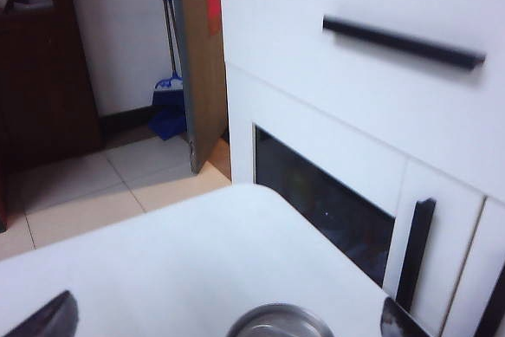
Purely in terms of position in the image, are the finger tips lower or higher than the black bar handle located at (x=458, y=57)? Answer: lower
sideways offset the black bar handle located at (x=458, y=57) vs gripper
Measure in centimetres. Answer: 13.8 cm right
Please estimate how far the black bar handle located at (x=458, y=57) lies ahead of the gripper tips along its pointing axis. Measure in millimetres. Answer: 202 mm
